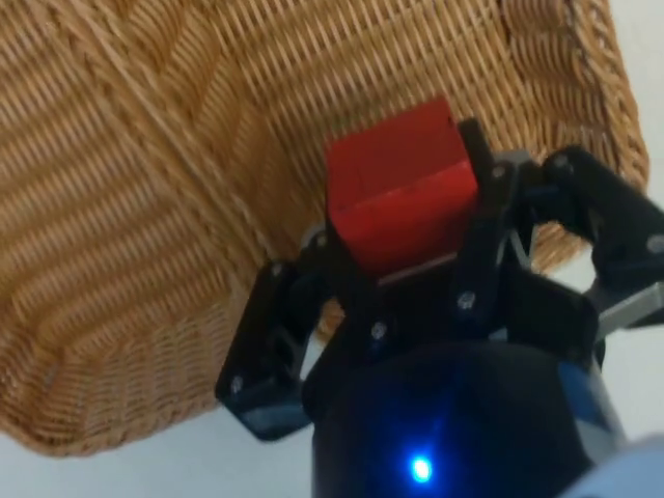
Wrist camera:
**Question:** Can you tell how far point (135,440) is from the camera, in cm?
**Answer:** Estimated at 40.2 centimeters.

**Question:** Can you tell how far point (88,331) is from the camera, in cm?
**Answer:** Estimated at 42.1 centimeters.

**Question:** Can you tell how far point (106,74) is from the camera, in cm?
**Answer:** Estimated at 26.5 centimeters.

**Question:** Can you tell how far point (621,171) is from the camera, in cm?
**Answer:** Estimated at 32.5 centimeters.

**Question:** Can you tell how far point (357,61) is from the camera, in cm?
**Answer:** Estimated at 32.2 centimeters.

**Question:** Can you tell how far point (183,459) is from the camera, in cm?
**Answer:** Estimated at 51.4 centimeters.

